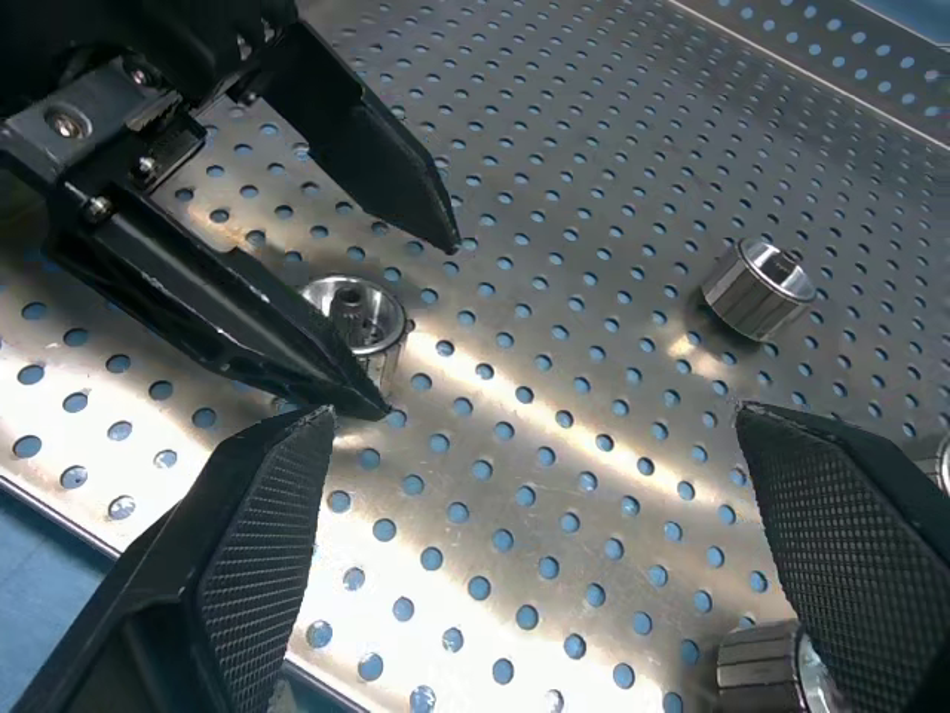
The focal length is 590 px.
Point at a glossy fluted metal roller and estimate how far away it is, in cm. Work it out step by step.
Pixel: (757, 288)
Edge pixels: (725, 321), (792, 254)
Apparent size = sqrt((792 - 725)^2 + (321 - 254)^2) = 95 px
Actual size ≈ 3.6 cm
Depth = focal length * actual size / apparent size = 590 * 3.6 / 95 = 22.4 cm
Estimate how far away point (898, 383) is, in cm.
25.9
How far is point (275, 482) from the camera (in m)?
0.076
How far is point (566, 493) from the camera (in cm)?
19.1
